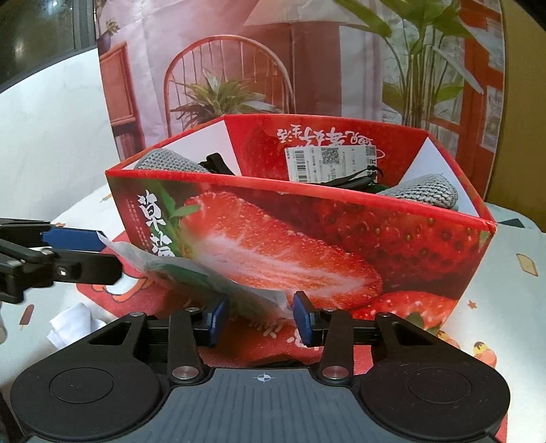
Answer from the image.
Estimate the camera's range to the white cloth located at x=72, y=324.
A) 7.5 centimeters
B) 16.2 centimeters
B
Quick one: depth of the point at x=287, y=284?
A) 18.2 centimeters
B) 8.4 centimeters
A
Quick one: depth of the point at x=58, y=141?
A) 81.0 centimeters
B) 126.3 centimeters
A
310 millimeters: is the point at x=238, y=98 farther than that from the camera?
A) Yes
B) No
A
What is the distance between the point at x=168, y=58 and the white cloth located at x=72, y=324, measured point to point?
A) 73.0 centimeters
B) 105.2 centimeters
A
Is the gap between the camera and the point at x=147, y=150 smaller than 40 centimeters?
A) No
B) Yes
B
